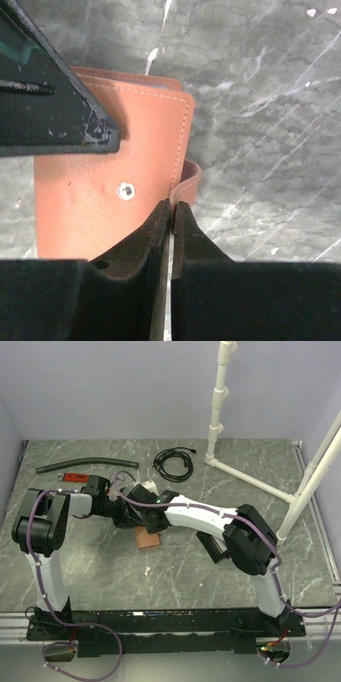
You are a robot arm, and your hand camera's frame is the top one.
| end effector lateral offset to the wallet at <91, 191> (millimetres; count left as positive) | +41 |
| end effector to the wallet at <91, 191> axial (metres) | 0.008 |
